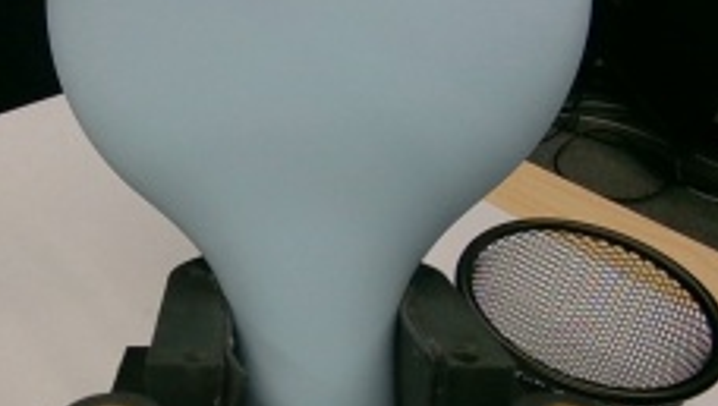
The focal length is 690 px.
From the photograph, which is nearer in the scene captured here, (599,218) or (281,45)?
(281,45)

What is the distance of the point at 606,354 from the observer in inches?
11.55

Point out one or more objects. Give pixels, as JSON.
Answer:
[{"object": "mesh cup", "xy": [593, 306]}]

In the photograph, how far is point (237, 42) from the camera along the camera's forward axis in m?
0.072

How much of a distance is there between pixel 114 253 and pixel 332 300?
13.00 inches

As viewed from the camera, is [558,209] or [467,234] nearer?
[467,234]

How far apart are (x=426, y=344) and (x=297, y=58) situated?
0.035 metres

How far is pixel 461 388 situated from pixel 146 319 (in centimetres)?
29.9

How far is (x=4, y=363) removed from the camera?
1.008 feet

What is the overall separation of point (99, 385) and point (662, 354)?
23.8 cm

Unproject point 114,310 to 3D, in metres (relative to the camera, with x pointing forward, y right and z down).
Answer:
(0.347, -0.130, 0.057)

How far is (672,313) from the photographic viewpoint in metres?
0.269

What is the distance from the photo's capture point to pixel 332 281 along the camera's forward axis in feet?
0.275

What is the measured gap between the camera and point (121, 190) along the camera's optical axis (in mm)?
434

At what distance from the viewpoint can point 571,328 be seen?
29.8 cm

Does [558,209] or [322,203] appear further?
[558,209]

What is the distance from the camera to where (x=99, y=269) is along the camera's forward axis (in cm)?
37.2

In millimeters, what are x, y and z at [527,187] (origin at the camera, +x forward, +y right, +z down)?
(527, 119, -10)
